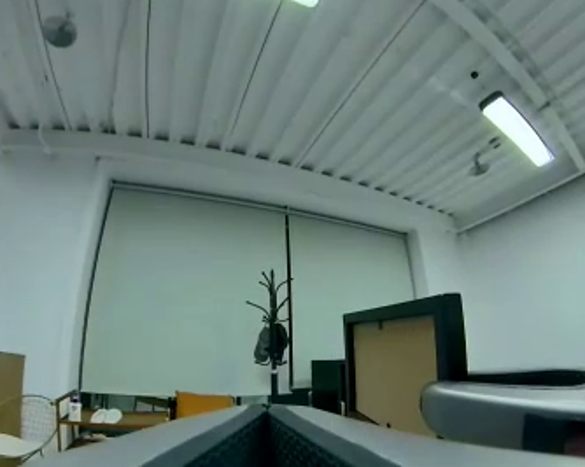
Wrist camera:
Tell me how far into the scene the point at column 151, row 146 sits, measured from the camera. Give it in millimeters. 2264
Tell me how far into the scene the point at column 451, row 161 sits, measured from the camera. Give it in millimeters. 2828
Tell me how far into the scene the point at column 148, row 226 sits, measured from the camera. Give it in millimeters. 2254
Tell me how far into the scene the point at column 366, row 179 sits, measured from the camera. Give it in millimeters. 3151
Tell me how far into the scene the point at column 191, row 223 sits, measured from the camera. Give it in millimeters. 2456
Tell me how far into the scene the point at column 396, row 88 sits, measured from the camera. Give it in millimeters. 2008
